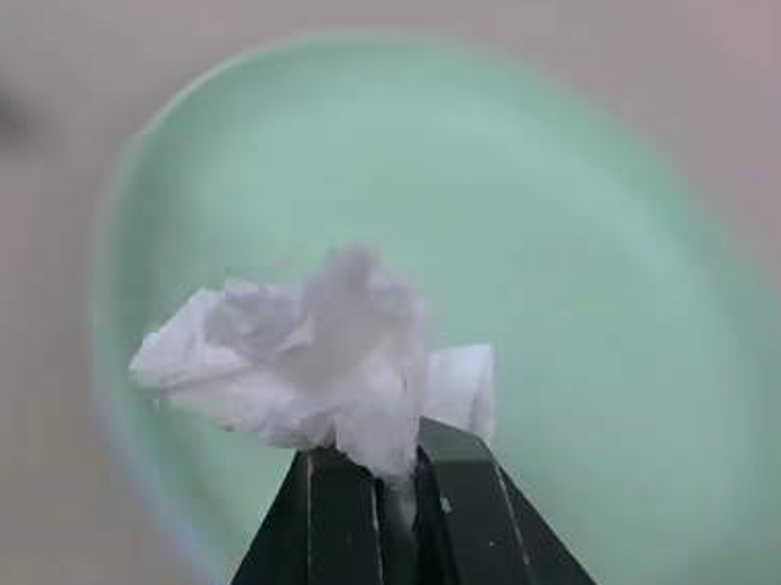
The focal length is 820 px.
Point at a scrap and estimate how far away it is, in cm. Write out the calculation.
Position in the image: (304, 354)
Opposite edges: (289, 448), (370, 251)
Span in the image = √((370 - 289)² + (448 - 251)²) = 213 px
Physical span ≈ 2.3 cm
Distance from the camera = focal length × physical span / span in the image = 820 × 2.3 / 213 = 8.9 cm
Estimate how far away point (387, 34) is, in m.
0.270
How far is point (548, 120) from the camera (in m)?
0.265
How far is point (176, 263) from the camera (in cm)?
20.3
